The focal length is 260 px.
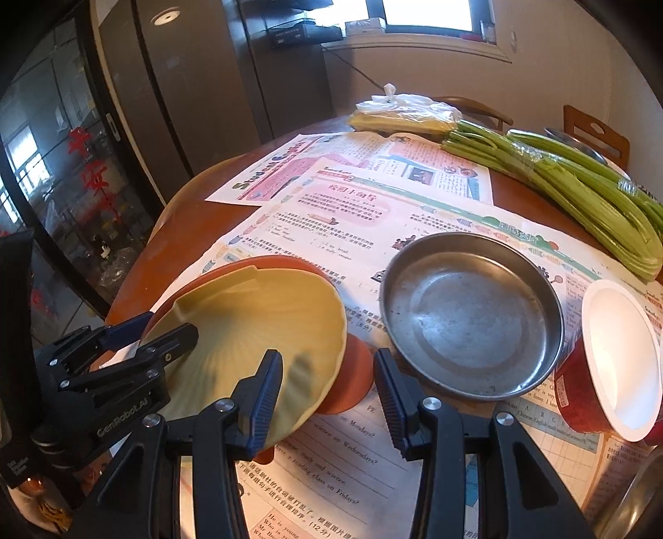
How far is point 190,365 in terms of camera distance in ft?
0.505

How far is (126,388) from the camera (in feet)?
0.284

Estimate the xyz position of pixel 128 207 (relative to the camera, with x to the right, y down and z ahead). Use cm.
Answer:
(-129.6, -53.1, 120.5)

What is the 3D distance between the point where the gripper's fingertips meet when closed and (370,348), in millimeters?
37

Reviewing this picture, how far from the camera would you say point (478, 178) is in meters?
0.279

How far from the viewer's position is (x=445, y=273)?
0.614ft

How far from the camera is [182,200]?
46.2 cm

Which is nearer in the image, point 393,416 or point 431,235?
point 393,416

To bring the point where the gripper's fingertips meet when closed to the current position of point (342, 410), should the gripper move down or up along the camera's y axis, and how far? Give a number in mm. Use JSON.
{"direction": "down", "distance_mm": 29}

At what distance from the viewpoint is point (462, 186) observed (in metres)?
0.268

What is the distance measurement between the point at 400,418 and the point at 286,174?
0.344 m

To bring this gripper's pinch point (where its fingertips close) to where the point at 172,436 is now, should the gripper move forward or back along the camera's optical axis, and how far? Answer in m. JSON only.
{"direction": "back", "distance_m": 0.068}

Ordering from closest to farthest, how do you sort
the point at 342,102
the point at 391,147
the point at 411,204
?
1. the point at 411,204
2. the point at 391,147
3. the point at 342,102

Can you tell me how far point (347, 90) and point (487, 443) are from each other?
1444mm

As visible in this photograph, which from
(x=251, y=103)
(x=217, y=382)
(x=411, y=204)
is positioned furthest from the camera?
(x=251, y=103)

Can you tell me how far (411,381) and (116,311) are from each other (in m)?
0.311

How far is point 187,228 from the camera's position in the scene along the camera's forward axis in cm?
29.8

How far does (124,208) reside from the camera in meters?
1.170

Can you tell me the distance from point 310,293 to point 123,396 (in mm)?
123

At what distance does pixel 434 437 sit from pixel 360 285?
5.50 inches

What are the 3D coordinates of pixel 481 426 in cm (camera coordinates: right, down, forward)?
(5.2, 4.7, 6.6)

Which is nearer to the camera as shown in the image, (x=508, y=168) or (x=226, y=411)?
(x=226, y=411)

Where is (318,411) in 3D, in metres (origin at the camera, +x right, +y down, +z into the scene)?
(-0.006, 0.066, 0.128)

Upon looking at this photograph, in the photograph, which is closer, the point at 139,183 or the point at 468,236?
the point at 468,236

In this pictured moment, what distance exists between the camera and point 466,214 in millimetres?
229

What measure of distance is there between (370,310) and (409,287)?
3.4 centimetres

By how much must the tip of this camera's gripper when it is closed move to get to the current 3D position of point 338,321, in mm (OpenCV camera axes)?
(4, -19, 13)
